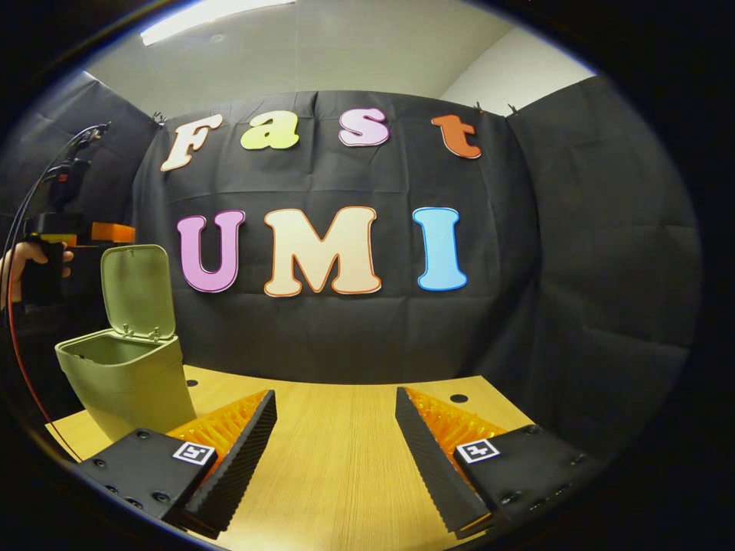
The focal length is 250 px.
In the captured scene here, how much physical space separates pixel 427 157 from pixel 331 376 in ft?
3.120

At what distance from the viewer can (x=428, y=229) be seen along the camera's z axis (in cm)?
77.6

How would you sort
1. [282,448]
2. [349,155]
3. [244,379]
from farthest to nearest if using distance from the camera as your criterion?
[349,155] > [244,379] > [282,448]

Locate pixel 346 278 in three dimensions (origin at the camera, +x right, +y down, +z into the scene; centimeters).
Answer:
(-6.5, 1.2, 75.0)

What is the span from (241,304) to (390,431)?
62.2cm

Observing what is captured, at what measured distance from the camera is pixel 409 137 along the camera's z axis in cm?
79.8

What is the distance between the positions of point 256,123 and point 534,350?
1.559 metres

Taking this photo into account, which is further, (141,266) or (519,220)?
(519,220)

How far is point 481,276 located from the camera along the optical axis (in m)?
0.783

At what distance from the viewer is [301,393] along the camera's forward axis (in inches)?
25.13

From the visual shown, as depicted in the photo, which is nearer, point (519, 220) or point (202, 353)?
point (202, 353)

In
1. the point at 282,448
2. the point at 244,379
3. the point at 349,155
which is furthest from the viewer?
the point at 349,155

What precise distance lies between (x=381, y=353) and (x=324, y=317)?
0.228m

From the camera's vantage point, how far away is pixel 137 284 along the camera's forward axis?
1.004 ft

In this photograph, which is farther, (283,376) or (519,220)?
(519,220)

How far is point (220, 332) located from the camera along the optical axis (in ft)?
2.310

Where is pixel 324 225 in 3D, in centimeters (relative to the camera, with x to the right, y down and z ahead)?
(-13.5, -18.3, 75.3)

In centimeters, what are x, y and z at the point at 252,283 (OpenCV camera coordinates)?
(-37.0, 2.8, 72.0)

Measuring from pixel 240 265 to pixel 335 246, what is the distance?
0.321m

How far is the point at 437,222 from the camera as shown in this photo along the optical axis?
780 mm

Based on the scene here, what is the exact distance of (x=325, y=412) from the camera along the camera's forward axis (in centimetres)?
54.7

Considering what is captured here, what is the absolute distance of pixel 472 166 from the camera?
810mm

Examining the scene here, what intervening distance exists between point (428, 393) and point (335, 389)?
0.294 m
